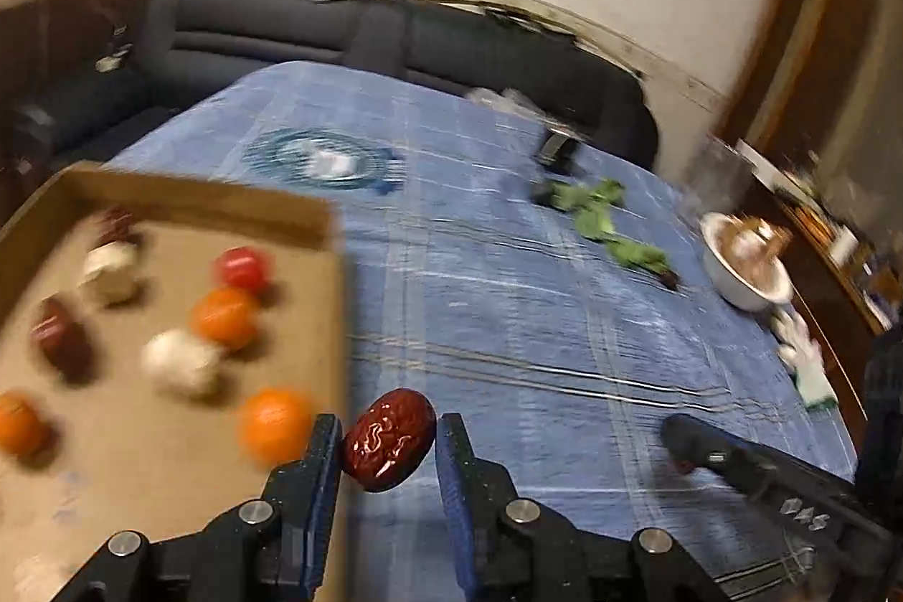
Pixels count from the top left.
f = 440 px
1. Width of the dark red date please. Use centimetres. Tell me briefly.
Around 2.1 centimeters, I'd say.
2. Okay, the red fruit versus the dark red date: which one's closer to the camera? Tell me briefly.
It looks like the dark red date is nearer.
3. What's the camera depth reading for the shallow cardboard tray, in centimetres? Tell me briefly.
The shallow cardboard tray sits about 26.6 centimeters away.
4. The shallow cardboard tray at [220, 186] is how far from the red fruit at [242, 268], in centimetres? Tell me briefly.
Approximately 7.1 centimeters.
